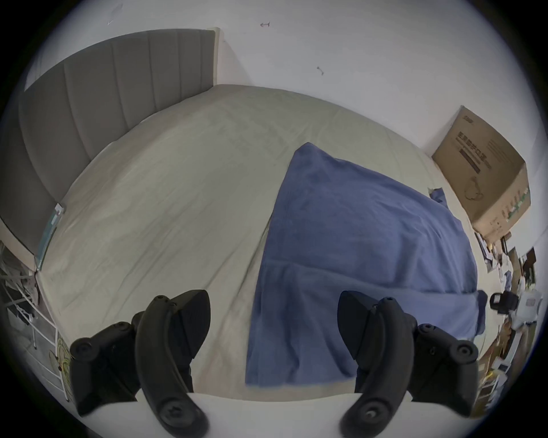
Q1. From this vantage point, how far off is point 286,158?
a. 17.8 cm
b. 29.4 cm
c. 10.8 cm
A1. b

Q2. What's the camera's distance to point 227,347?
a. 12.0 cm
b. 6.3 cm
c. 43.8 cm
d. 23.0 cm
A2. a

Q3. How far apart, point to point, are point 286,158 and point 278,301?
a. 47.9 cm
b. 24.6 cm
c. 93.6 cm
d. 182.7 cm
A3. b

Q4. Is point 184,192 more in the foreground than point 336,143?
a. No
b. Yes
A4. b

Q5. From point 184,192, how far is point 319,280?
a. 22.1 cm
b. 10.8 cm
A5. a

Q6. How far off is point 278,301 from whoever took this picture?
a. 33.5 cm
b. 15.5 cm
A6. b

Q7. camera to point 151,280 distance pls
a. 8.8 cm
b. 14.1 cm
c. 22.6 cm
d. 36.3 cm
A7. b

